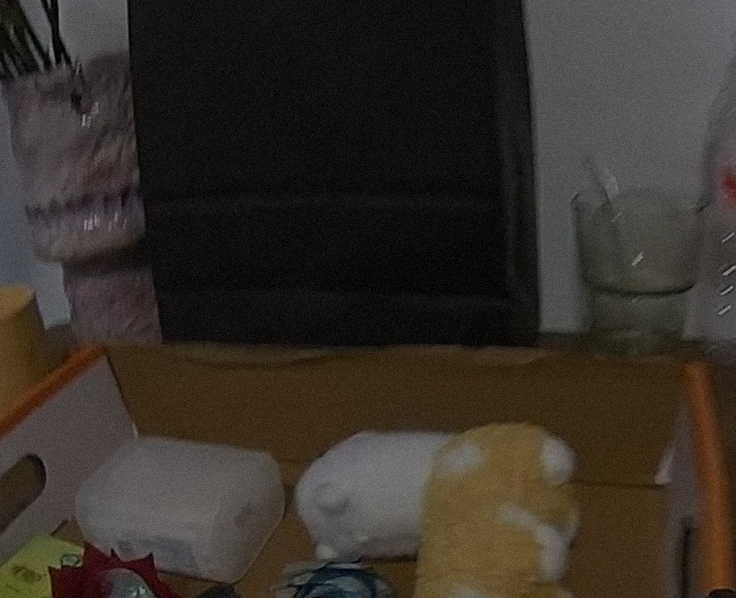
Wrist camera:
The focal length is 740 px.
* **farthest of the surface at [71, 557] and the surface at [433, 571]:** The surface at [71, 557]
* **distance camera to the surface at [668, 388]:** 31.8 cm
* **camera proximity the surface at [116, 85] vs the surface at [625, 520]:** The surface at [625, 520]
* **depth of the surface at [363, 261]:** 45.6 cm
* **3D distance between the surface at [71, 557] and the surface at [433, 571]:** 17.7 cm
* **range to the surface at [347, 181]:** 44.3 cm
